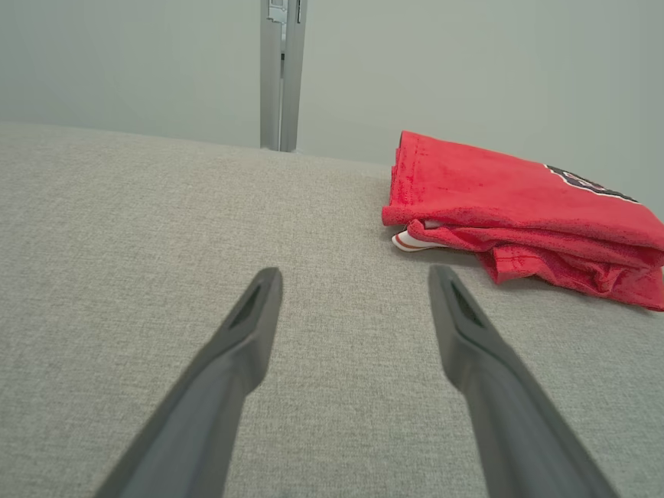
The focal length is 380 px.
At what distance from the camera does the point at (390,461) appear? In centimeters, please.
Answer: 17
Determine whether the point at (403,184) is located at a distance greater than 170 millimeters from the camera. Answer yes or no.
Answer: Yes
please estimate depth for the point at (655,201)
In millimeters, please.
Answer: 840
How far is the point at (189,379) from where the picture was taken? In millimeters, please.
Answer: 70
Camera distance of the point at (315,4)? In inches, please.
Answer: 25
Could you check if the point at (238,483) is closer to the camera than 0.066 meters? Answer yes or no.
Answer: No
